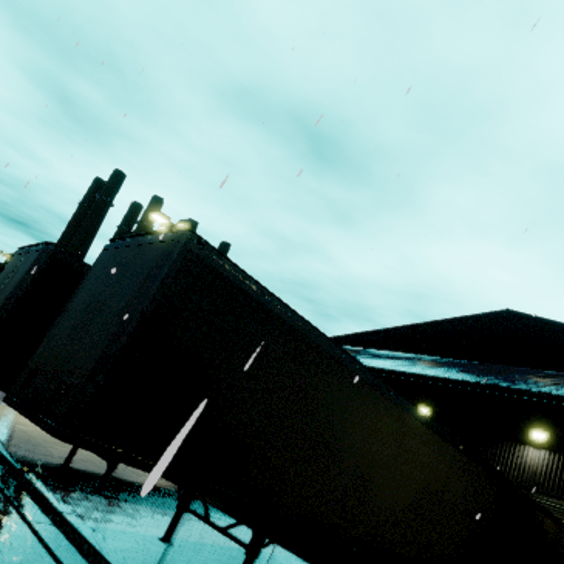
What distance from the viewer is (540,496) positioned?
50.7ft

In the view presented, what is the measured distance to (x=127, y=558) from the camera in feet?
24.1

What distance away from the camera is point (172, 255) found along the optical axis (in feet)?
21.2

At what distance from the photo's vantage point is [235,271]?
23.0ft

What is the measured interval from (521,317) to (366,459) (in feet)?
43.8

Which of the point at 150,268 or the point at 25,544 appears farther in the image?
the point at 25,544

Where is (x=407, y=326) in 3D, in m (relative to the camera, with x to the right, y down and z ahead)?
(6.11, 2.24, 23.14)

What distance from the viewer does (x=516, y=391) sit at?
1151cm

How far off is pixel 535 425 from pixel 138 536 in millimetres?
14053

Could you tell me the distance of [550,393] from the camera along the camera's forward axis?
10864mm

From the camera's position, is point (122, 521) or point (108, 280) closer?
point (108, 280)

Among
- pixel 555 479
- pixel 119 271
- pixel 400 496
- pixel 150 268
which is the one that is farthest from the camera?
pixel 555 479

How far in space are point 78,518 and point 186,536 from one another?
2175mm

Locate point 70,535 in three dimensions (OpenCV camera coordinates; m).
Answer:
(-3.26, 4.01, 7.98)

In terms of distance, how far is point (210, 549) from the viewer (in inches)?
368

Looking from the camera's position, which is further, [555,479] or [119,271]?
[555,479]

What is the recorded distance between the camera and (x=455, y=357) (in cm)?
2034

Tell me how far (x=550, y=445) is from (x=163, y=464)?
18317 mm

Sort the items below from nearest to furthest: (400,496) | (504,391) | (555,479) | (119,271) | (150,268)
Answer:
1. (150,268)
2. (119,271)
3. (400,496)
4. (504,391)
5. (555,479)

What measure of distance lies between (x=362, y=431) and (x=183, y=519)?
5.19 metres

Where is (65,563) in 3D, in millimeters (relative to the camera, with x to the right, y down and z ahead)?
(-2931, 3906, 6991)

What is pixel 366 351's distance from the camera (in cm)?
2241

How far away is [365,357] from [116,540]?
12332 mm
